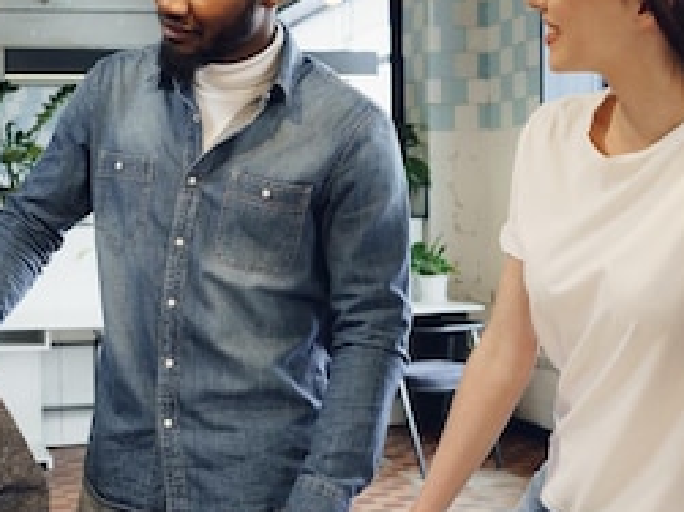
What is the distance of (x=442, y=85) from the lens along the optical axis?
8116 mm

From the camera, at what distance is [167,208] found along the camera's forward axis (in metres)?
2.15

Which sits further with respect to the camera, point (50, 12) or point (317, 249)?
point (50, 12)

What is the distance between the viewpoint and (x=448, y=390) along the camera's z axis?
21.3ft

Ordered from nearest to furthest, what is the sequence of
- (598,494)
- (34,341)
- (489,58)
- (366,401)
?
(598,494) → (366,401) → (34,341) → (489,58)

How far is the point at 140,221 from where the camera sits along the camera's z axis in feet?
7.09

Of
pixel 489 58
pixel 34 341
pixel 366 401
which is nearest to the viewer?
pixel 366 401

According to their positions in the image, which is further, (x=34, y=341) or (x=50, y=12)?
(x=50, y=12)

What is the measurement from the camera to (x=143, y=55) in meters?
2.30

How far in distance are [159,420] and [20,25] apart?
12.0m

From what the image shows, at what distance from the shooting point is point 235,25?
82.1 inches

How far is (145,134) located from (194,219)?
182 millimetres

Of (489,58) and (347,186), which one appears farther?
(489,58)

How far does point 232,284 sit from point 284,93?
323 mm

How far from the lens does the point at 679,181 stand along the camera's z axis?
155 centimetres

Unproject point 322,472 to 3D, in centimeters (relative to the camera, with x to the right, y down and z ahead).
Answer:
(-3, 32, 192)

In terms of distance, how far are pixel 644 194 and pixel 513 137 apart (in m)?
6.29

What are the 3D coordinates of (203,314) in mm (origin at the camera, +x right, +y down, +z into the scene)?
(-224, 94, 2086)

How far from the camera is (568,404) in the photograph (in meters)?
1.70

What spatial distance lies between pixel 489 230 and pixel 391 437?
1402 millimetres

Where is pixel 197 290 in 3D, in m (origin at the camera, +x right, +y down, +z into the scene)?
(-0.23, 0.05, 2.10)

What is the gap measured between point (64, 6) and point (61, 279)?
6560 millimetres

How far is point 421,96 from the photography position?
8116mm
